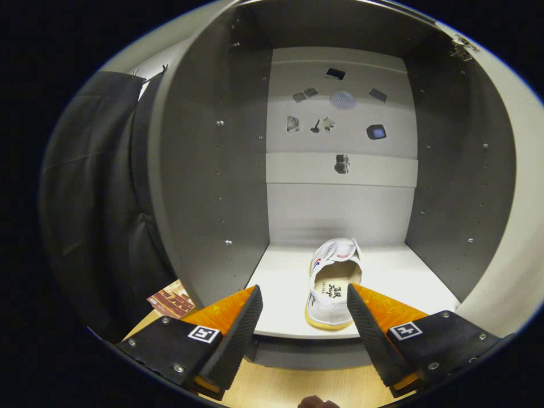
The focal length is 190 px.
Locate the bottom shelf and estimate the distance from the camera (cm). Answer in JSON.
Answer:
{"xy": [419, 277], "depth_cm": 22.6}

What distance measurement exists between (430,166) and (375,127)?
153 millimetres

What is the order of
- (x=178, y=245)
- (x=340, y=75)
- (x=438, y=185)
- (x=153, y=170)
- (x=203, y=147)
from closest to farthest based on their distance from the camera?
(x=153, y=170)
(x=178, y=245)
(x=203, y=147)
(x=438, y=185)
(x=340, y=75)

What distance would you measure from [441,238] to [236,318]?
34.2 cm

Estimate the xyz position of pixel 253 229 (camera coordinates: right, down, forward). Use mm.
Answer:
(-34, 51, 329)

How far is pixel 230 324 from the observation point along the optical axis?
8.2 cm

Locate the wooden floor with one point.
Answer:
(289, 388)

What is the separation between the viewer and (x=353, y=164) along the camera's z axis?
1.164ft

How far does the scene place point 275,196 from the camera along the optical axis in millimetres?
412

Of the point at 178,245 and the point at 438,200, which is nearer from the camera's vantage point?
the point at 178,245

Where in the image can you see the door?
[532, 215]

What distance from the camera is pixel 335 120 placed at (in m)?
0.346

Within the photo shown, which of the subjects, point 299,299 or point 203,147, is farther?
point 299,299

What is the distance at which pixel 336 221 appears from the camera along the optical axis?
394mm

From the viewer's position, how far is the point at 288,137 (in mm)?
377

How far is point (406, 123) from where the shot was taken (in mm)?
300

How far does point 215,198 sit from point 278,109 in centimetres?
29.4

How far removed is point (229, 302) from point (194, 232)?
0.272 ft

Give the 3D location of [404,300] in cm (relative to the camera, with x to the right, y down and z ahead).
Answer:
(19.2, 16.8, 18.9)

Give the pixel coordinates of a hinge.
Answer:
(462, 48)

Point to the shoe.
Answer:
(331,283)

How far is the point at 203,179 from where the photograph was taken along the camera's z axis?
7.04 inches

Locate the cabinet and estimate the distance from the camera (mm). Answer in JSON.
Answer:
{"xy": [204, 187], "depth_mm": 182}
